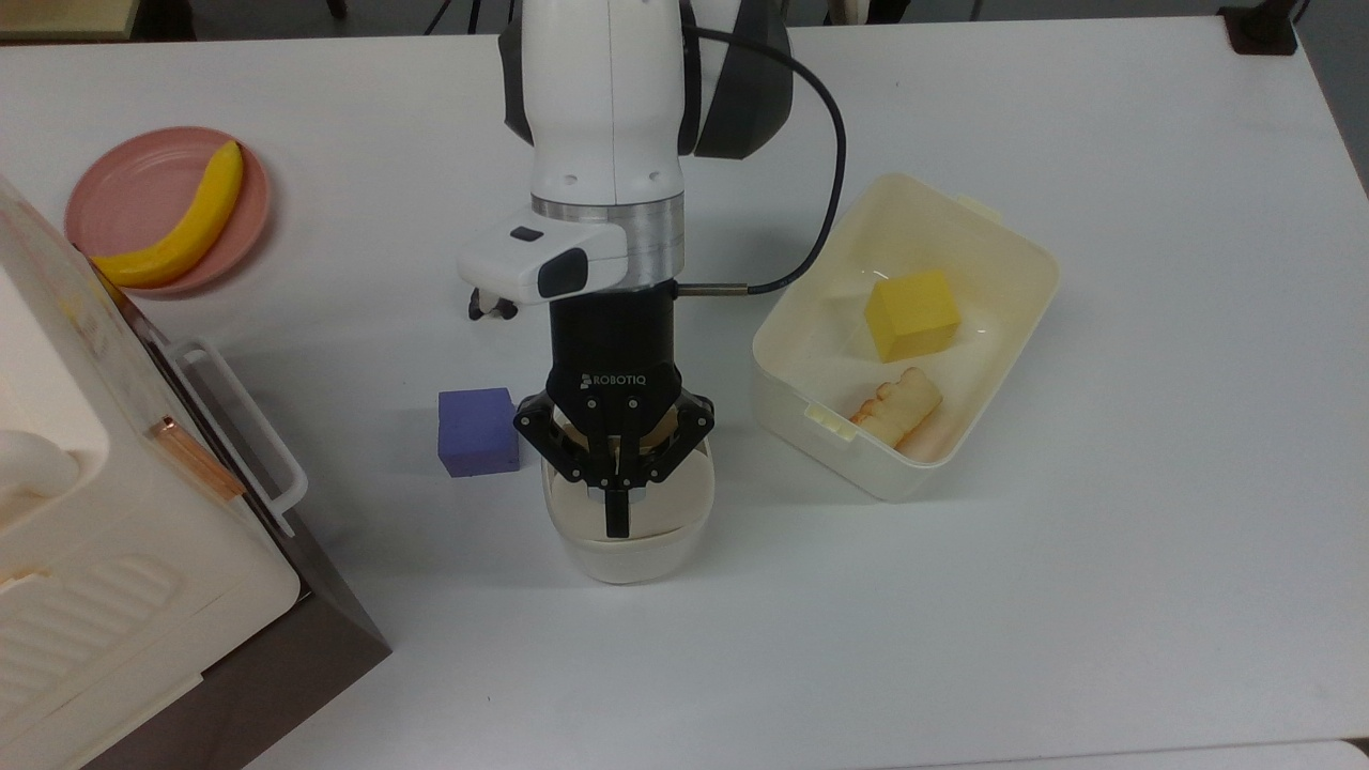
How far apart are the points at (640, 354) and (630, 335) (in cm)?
1.4
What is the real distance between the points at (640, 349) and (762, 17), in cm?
21.5
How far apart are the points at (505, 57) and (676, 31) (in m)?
0.11
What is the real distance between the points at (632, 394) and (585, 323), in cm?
6.4
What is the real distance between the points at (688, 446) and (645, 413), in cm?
3.5
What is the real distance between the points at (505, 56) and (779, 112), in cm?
17.2
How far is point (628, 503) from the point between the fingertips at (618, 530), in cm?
2.7
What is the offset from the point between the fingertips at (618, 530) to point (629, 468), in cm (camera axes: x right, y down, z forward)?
0.9, -4.4, -3.2
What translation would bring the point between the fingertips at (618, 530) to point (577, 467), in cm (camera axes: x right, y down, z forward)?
-2.4, -4.5, -3.2
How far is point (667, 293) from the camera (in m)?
0.56
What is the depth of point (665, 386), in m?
0.58
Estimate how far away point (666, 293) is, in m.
0.56
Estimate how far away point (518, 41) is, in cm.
54.1
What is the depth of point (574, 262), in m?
0.50
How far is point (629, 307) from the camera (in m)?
0.54
